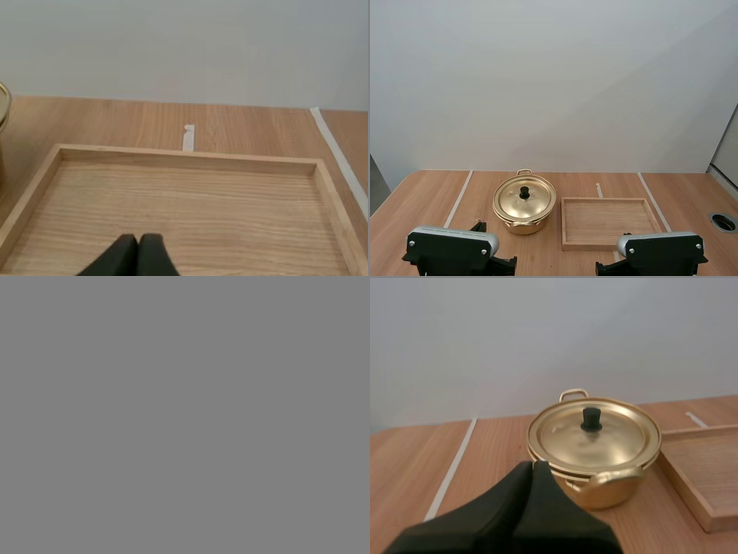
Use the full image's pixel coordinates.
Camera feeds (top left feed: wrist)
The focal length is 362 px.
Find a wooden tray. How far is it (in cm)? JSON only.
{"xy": [187, 207], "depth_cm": 30.7}
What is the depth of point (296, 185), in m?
0.34
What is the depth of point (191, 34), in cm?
43.1
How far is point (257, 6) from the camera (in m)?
0.41
